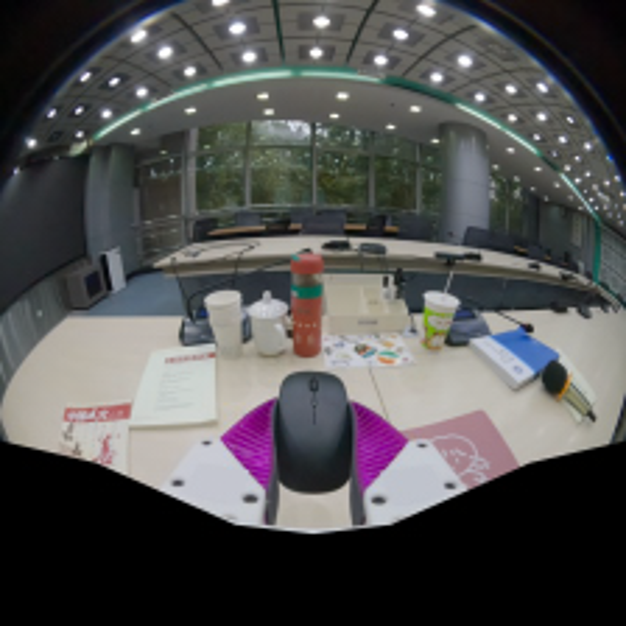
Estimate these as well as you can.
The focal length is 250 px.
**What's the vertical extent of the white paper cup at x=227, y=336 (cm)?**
~7.8 centimetres

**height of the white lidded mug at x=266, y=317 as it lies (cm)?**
~12.0 centimetres

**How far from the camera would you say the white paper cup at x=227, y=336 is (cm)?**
~51.5 centimetres

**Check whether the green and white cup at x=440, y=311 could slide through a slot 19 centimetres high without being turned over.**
Yes

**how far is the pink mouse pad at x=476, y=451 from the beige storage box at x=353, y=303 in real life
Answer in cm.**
~48.9 centimetres

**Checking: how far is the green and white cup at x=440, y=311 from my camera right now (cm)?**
~50.2 centimetres

